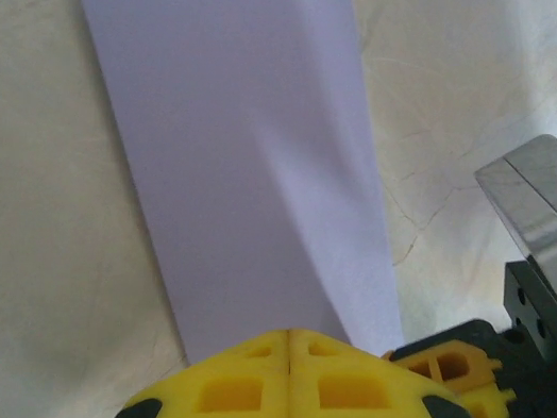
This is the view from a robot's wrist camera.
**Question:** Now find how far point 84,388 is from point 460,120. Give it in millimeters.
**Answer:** 196 mm

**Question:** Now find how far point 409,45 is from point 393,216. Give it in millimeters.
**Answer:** 73 mm

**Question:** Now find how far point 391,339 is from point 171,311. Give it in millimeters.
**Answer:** 107 mm

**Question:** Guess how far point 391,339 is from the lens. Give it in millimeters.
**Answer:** 179 mm

